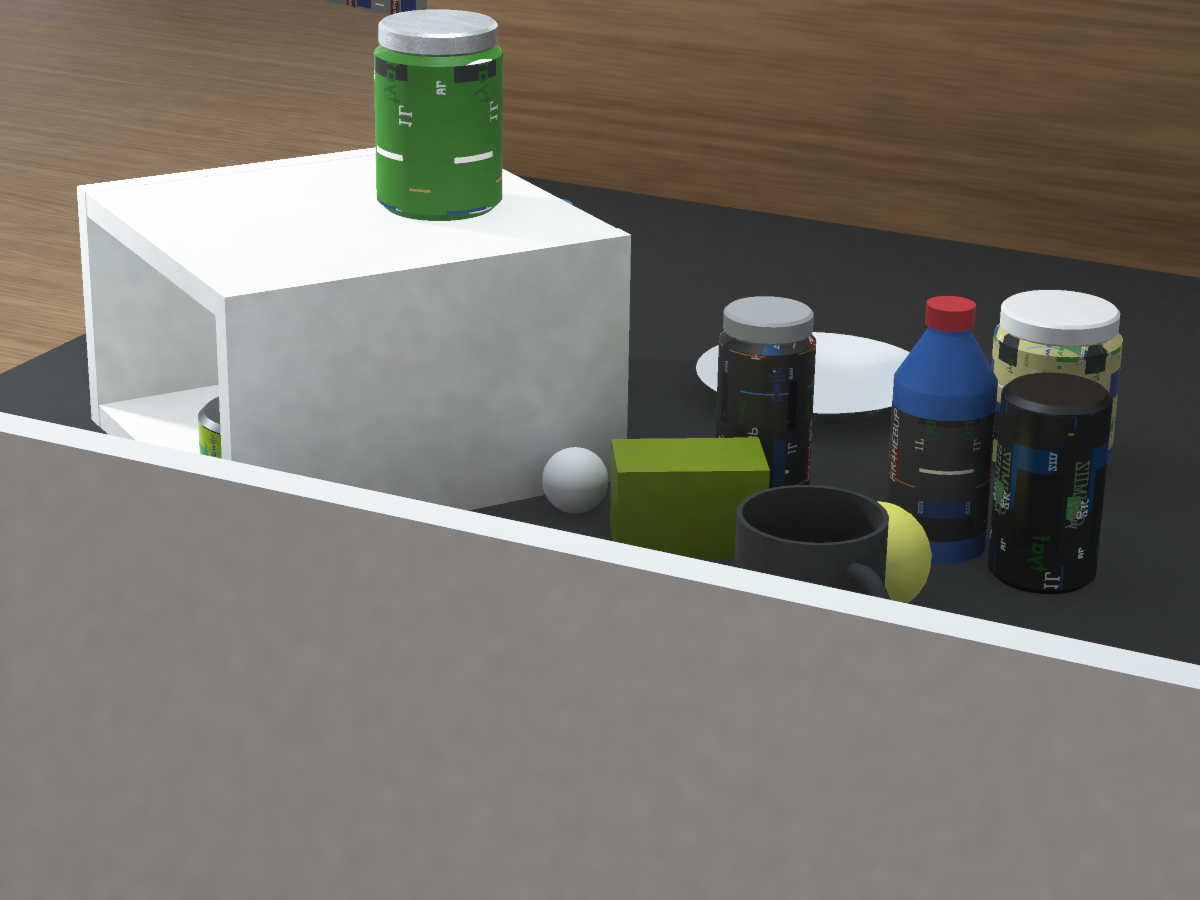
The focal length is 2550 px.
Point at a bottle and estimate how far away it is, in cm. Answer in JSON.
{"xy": [944, 433], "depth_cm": 155.7}
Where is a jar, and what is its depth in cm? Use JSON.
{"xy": [769, 382], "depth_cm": 161.5}
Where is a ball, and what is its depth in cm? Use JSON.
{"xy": [575, 480], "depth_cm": 162.9}
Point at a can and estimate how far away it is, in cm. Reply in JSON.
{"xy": [1049, 482], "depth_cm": 151.9}
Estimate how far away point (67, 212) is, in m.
4.551
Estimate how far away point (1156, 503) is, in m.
1.684
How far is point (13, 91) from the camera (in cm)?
536.0
